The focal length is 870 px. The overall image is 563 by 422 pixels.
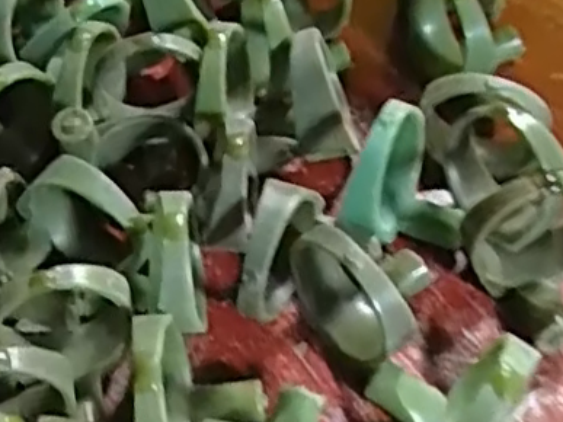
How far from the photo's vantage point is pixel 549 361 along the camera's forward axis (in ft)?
0.559

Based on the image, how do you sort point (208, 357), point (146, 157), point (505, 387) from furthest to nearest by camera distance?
point (146, 157) → point (208, 357) → point (505, 387)

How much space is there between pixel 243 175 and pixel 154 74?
0.064m

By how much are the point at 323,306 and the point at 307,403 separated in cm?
2.1

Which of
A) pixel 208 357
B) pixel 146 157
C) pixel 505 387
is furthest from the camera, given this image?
pixel 146 157

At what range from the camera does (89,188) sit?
161mm

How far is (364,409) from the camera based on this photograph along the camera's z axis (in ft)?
0.540

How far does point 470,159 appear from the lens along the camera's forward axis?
18.8cm

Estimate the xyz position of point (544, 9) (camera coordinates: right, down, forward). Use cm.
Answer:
(6.7, -5.2, 22.5)

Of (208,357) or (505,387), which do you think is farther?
(208,357)

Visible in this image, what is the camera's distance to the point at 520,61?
214 mm

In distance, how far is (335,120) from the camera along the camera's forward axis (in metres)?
0.180

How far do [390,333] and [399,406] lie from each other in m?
0.016

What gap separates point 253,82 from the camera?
204 millimetres

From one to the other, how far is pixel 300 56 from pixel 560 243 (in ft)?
0.212

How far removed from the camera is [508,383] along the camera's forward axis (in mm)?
139

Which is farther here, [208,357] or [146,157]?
[146,157]

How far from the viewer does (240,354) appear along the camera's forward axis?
171 millimetres

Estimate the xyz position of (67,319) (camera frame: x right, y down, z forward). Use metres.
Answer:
(-0.041, 0.021, 0.165)

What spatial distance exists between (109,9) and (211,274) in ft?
0.210

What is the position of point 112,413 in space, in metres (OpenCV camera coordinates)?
(-0.032, 0.038, 0.164)

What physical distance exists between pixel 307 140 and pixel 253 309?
1.59 inches
